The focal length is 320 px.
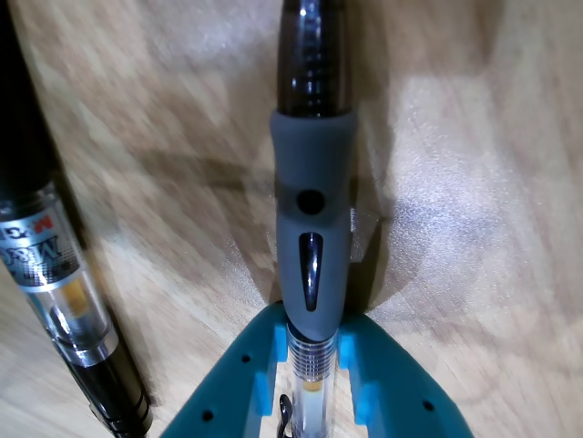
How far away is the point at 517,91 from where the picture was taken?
75 mm

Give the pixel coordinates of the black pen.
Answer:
(54,273)

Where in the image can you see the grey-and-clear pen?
(313, 238)
